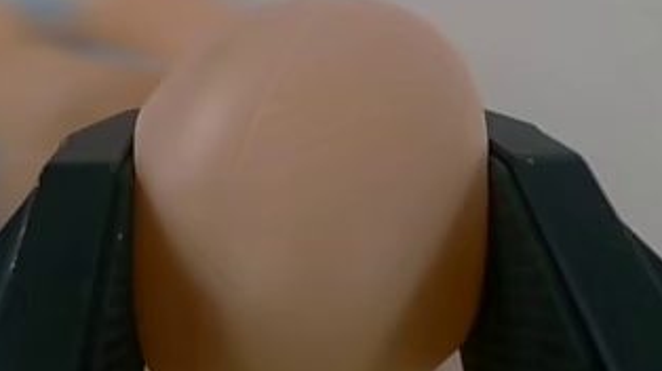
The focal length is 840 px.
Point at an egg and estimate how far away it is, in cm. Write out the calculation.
Pixel: (310, 146)
Opposite edges: (135, 215), (485, 215)
Size in pixels = 485 - 135 = 350 px
True size: about 3.3 cm
Depth = focal length * true size / size in pixels = 840 * 3.3 / 350 = 7.9 cm
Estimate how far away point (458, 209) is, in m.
0.08
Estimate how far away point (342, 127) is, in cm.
7.6
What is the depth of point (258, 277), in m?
0.07
